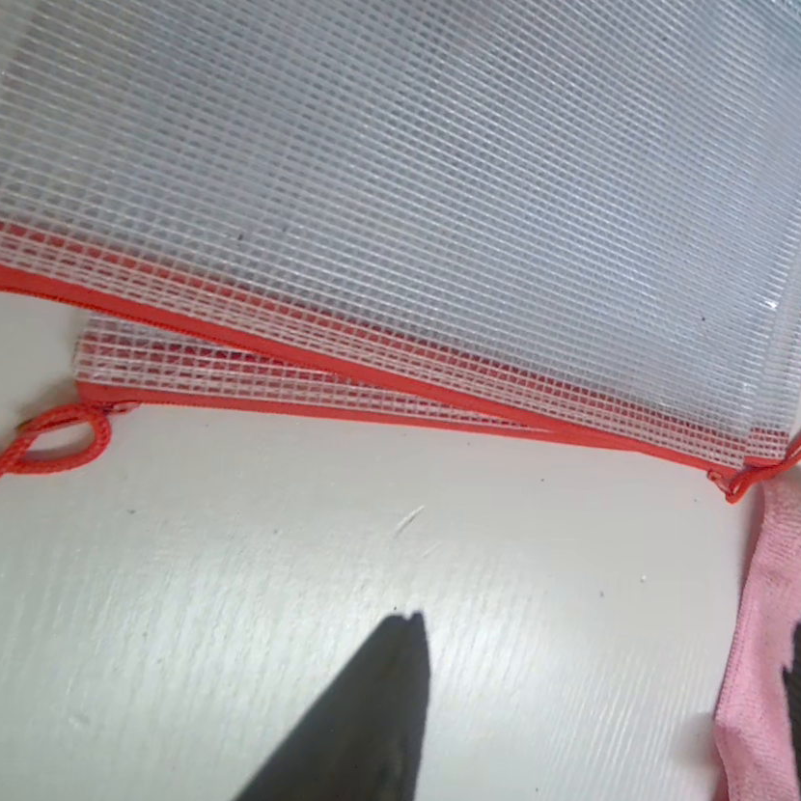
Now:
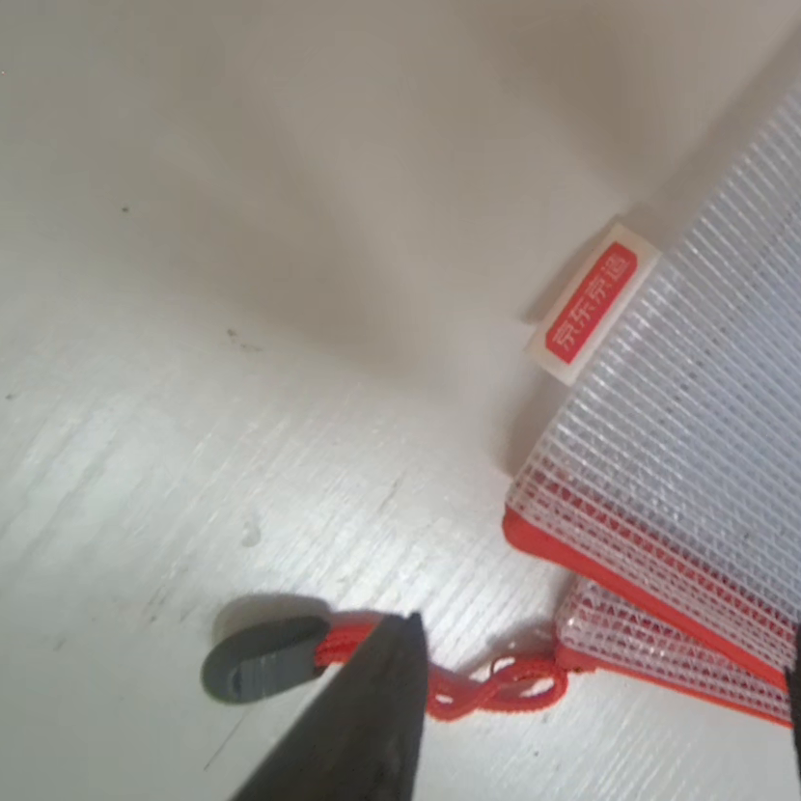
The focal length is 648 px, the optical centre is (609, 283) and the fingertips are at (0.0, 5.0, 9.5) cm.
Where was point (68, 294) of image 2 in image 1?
out of view
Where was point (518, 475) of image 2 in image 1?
out of view
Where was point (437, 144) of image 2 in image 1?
out of view
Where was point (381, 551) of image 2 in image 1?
out of view
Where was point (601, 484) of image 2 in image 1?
[36, 209]
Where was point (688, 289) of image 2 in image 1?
[50, 6]
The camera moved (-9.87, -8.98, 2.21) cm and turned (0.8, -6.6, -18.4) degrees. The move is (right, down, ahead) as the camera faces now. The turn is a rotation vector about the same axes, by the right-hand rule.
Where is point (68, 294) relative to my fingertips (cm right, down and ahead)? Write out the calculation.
In image 1: out of view, so can't triangulate
Depth: about 10.2 cm
Right of the camera = (x - centre x) * depth / focal length = (68 - 609) * 10.2 / 648 = -8.5 cm
Down from the camera = (y - centre y) * depth / focal length = (294 - 283) * 10.2 / 648 = 0.2 cm
From the fingertips = (right, down, depth) - fingertips = (-8.5, 0.2, 10.2) - (0.0, 5.0, 9.5) = (-8.5, -4.8, 0.7) cm
Between the fingers? no
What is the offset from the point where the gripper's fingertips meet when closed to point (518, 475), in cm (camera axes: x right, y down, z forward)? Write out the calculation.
In image 1: out of view, so can't triangulate
Depth: about 13.4 cm
Right of the camera: about -1.9 cm
Down from the camera: about 3.7 cm
From the fingertips = (right, down, depth) - fingertips = (-1.9, 3.7, 13.4) - (0.0, 5.0, 9.5) = (-1.9, -1.3, 3.9) cm
Between the fingers? no
